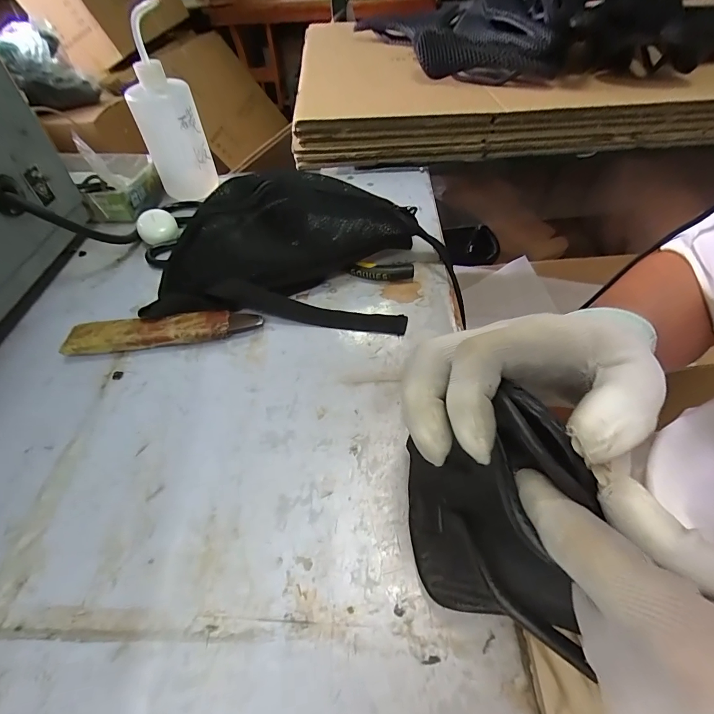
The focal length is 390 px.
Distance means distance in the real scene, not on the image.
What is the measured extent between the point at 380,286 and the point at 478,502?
0.26m

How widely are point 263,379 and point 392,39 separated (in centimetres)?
85.0

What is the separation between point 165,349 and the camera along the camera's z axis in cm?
38.4

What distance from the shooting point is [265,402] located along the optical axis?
0.34 meters

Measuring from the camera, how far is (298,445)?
0.31 metres

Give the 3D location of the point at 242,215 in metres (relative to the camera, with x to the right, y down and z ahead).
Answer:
(-0.122, -0.149, 0.413)

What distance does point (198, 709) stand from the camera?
211 millimetres

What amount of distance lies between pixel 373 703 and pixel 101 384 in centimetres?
33.2

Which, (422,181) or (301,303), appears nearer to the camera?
(301,303)

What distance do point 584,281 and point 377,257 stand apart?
62.0 cm

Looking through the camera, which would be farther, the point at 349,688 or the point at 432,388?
the point at 349,688

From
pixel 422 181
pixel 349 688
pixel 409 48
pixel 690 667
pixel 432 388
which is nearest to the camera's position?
pixel 690 667

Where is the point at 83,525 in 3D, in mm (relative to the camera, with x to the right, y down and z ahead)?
(-195, 120, 278)

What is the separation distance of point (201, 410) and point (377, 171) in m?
0.46

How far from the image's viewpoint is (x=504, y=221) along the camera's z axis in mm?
1128

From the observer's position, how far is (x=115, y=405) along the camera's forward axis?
34.7 centimetres

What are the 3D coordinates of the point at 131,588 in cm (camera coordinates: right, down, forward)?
(-14.5, 14.9, 25.0)

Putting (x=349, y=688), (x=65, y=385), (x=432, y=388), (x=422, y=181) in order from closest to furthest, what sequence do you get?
(x=432, y=388)
(x=349, y=688)
(x=65, y=385)
(x=422, y=181)

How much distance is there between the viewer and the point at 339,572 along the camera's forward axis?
0.825 feet

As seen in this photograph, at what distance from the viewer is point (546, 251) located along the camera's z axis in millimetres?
1143

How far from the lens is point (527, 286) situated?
2.855 ft

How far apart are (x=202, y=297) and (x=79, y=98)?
2028mm

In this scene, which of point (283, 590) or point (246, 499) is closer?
point (283, 590)
